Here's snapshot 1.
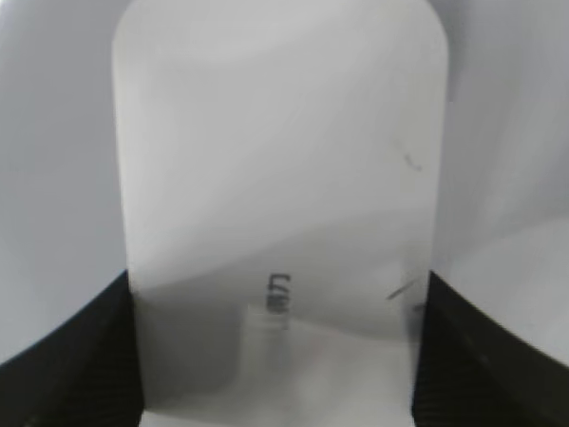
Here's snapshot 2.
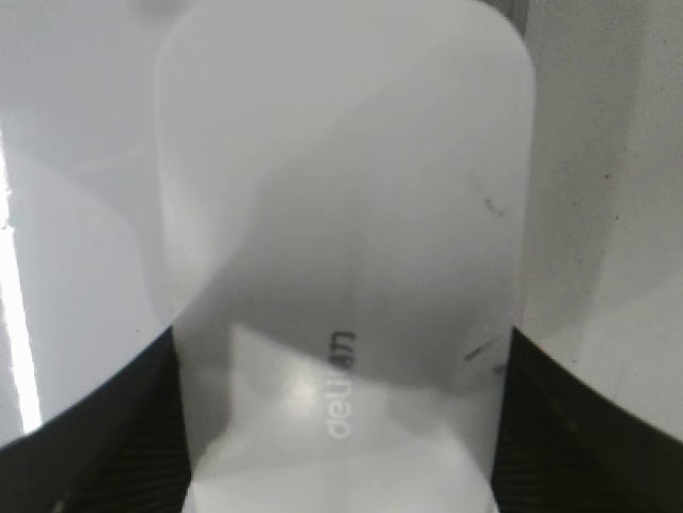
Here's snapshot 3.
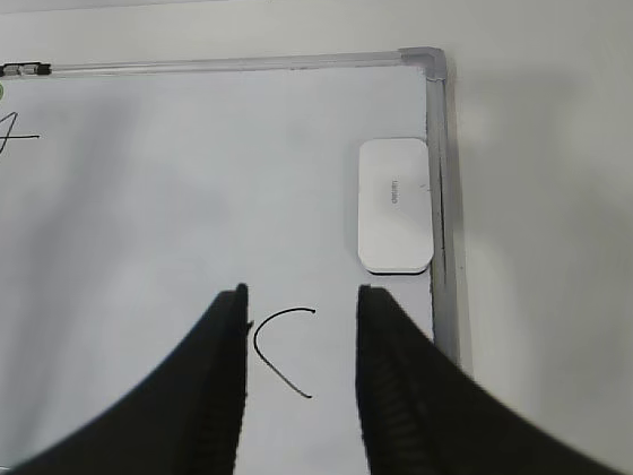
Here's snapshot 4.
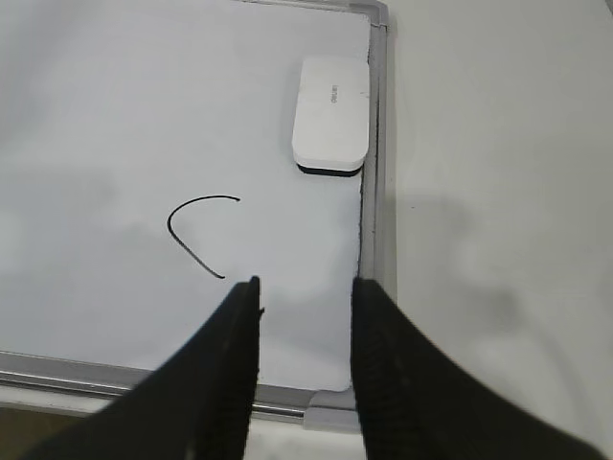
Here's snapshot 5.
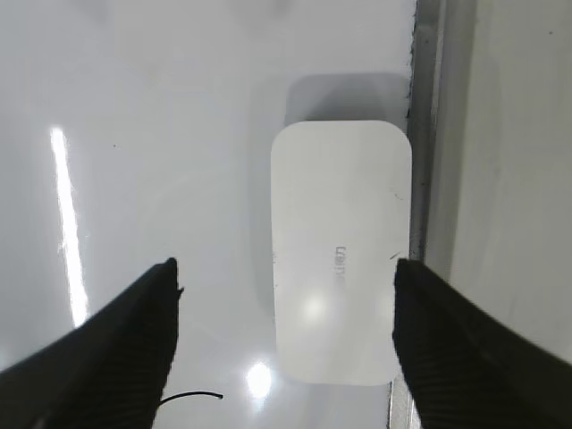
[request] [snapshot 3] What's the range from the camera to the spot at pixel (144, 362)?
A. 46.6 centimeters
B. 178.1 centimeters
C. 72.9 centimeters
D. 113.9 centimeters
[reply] A
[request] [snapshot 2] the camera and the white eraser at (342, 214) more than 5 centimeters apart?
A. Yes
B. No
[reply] A
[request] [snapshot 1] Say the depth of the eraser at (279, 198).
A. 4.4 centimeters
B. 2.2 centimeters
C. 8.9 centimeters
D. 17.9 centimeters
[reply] C
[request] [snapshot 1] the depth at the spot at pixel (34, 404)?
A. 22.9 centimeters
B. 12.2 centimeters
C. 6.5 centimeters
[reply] C
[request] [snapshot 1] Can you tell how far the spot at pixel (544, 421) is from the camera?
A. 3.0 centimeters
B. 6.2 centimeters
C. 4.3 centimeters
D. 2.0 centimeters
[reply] B
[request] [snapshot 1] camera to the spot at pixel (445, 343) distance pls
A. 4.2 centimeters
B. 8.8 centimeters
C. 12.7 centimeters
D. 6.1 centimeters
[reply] B
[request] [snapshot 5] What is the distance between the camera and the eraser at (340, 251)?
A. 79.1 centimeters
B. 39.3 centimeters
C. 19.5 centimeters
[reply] C
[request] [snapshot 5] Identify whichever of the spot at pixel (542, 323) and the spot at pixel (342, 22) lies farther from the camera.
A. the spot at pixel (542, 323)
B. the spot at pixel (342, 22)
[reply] A
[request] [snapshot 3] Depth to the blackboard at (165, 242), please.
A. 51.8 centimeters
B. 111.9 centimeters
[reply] A
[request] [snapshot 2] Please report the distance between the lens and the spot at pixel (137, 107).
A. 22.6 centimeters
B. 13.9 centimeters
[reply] B
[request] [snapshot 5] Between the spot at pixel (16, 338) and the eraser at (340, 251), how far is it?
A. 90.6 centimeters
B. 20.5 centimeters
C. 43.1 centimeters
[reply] B
